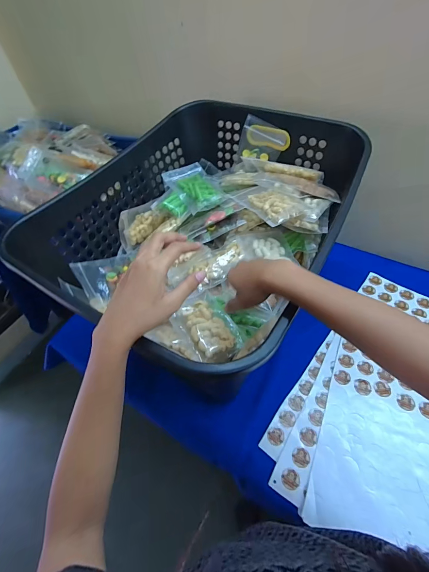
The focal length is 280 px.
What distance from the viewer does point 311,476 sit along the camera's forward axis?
1.598 feet

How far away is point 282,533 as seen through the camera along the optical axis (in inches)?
14.44

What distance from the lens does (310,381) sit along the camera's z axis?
587mm

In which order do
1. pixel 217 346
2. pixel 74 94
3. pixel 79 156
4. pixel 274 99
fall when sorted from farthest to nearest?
pixel 74 94 > pixel 79 156 > pixel 274 99 > pixel 217 346

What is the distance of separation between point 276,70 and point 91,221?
51.6 centimetres

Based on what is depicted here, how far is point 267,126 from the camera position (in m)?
0.600

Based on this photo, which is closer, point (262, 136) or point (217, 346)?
point (217, 346)

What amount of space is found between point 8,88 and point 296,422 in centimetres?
149.6

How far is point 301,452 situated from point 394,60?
72.1 centimetres

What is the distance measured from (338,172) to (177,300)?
1.552ft

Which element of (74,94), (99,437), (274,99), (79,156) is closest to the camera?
(99,437)

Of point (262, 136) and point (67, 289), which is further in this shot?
point (262, 136)

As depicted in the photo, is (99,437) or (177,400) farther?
(177,400)

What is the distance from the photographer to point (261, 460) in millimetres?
510

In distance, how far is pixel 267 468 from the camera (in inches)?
19.74

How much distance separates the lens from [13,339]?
4.723ft

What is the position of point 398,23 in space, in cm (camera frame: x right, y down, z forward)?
(30.5, -43.7, 46.1)

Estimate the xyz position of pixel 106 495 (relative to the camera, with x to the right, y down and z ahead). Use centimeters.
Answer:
(-10.8, 21.0, 27.9)

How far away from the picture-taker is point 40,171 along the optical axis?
2.425 feet

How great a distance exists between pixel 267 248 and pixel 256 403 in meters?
0.315

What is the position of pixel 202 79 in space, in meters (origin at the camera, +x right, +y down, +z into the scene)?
(-0.030, -0.497, 0.669)

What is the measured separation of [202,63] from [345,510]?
946 millimetres

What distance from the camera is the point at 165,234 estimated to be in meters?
0.310
